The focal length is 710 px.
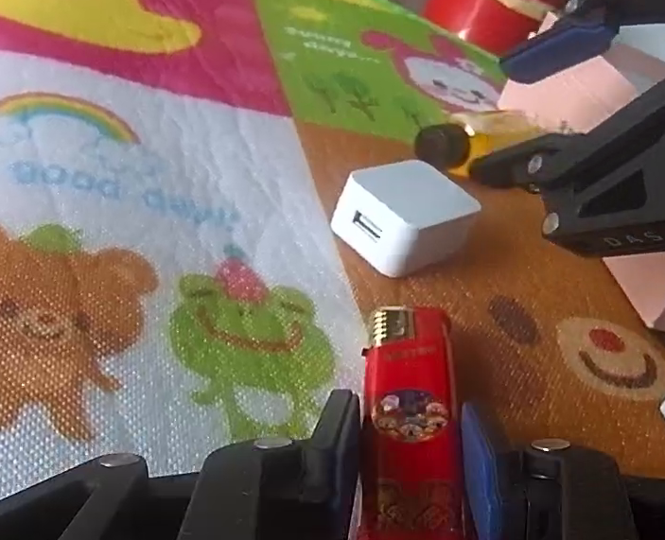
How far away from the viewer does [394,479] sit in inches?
5.15

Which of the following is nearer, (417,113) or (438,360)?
(438,360)

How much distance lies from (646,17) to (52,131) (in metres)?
0.208

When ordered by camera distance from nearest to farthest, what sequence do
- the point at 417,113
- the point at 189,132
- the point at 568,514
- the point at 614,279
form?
the point at 568,514 → the point at 189,132 → the point at 614,279 → the point at 417,113

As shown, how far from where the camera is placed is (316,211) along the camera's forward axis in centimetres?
25.2

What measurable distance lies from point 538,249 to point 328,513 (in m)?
0.210

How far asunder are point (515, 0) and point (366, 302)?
1.118 meters

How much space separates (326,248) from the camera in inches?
9.22

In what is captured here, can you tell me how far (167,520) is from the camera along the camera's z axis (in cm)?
9.2

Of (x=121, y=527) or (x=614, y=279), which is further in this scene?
(x=614, y=279)

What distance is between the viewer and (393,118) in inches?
13.52

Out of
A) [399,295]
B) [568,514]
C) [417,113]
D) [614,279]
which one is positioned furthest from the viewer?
[417,113]

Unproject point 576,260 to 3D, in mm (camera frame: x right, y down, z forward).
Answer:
(103, -4, 288)

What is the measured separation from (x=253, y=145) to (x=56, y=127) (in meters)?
0.080

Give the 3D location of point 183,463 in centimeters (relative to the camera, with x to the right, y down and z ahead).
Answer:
(-3.3, 4.2, 14.7)

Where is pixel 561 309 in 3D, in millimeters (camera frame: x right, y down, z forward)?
(85, 15, 254)

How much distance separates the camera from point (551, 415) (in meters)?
0.204

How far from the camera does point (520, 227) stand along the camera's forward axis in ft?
0.967

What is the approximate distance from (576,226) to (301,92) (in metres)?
0.176

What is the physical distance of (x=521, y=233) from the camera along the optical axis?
0.960 feet

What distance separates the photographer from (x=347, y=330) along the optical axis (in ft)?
0.674

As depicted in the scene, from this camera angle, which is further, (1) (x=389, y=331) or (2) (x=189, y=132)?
(2) (x=189, y=132)

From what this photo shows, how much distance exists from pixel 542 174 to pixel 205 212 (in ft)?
0.357
